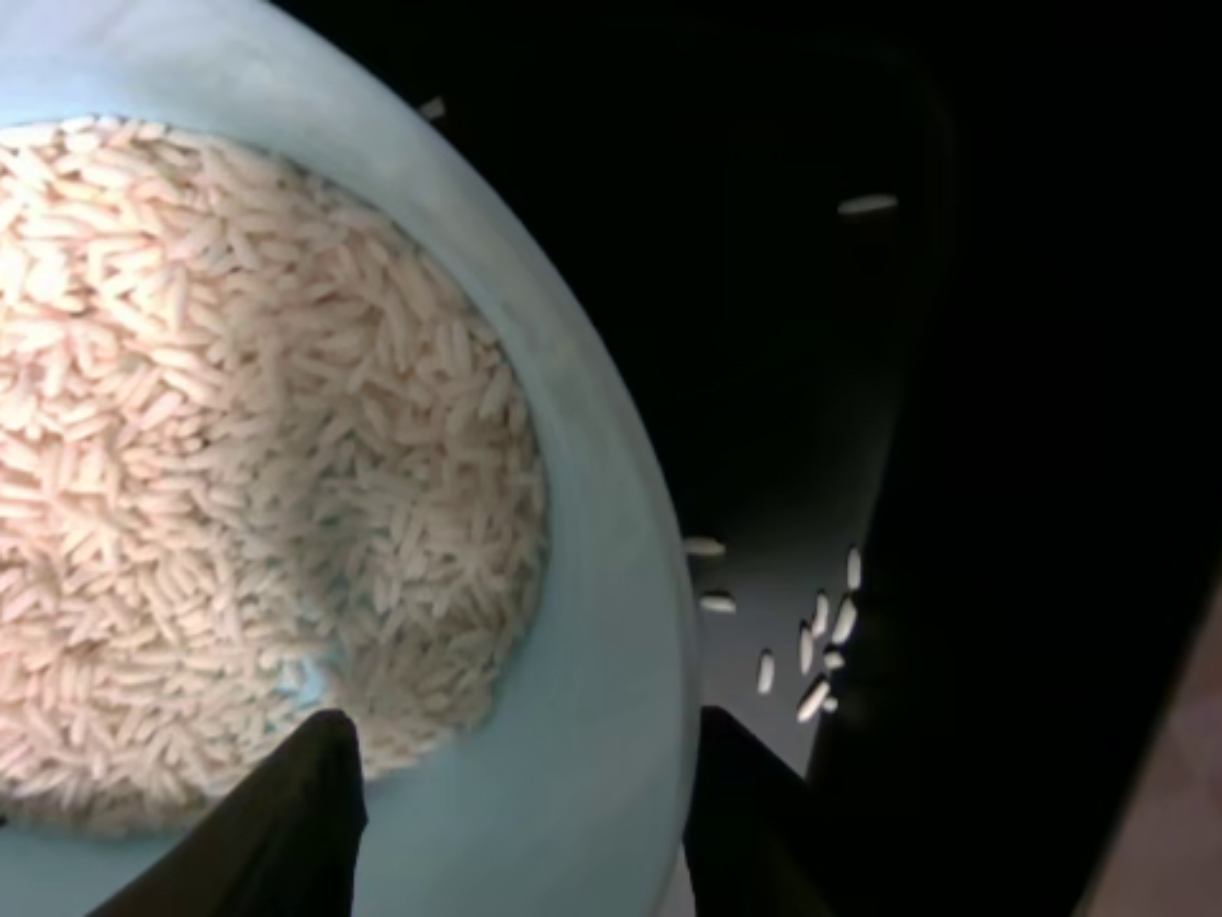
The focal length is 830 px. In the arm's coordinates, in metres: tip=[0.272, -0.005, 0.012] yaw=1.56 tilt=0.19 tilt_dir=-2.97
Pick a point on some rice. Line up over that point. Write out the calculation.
Rice: pixel (123, 480)
Where the gripper would land: (512, 704)
Offset right in the picture ≈ -0.047 m
Offset up in the picture ≈ 0.028 m
Picture right, in the arm's axes = (cos(yaw), sin(yaw)) = (cos(1.56), sin(1.56)) = (0.011, 1.000)
Picture up, in the arm's axes = (-sin(yaw), cos(yaw)) = (-1.000, 0.011)
Move = offset right × picture right + offset up × picture up = -0.047 × (0.011, 1.000) + 0.028 × (-1.000, 0.011) = (-0.029, -0.047) m
Target = tip + move = (0.272, -0.005) + (-0.029, -0.047) = (0.243, -0.052) m
Length of the move = √((-0.029)² + (-0.047)²) = 0.055 m
Lined up already (within 0.02 m)? 0.055 ≥ 0.02, so no
